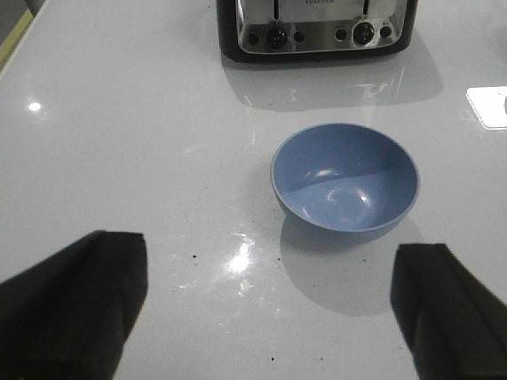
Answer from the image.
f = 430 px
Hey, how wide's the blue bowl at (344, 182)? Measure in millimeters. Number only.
132
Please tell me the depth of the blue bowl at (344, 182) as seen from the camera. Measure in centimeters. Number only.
45.3
